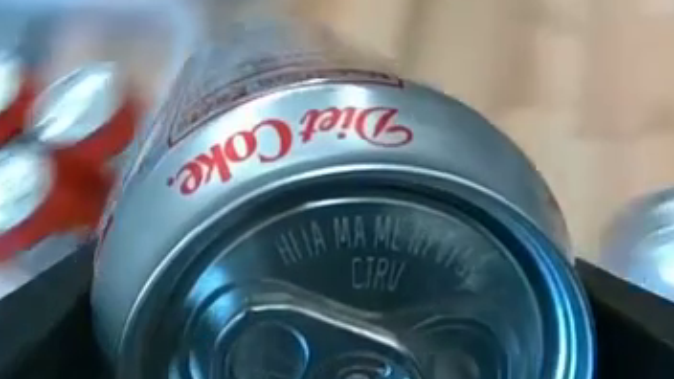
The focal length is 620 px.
The depth of the Diet Coke can seen at [341, 305] is 74 millimetres.
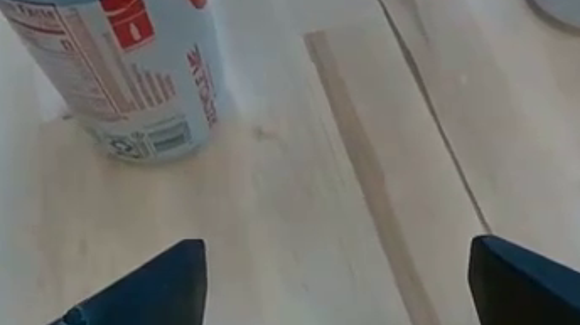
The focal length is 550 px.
The depth of the can seen at [93, 17] is 157 millimetres.
